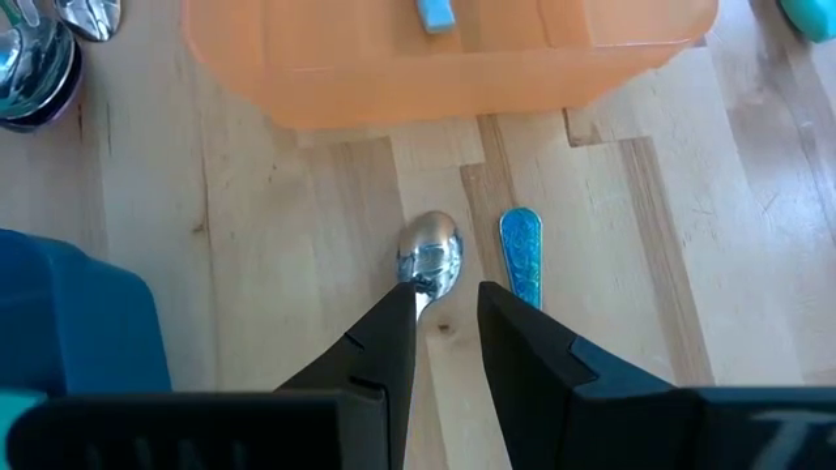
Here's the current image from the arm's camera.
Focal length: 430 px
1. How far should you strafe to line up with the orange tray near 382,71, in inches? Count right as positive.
-0.9
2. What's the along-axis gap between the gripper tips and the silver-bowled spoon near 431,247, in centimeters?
8.5
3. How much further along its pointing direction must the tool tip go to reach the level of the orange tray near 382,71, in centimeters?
5.7
